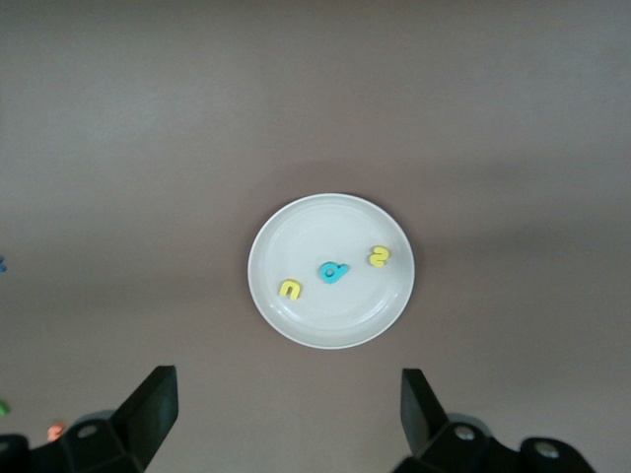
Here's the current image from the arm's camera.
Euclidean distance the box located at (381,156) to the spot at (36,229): No box in view
the beige plate camera range: 46.4 centimeters
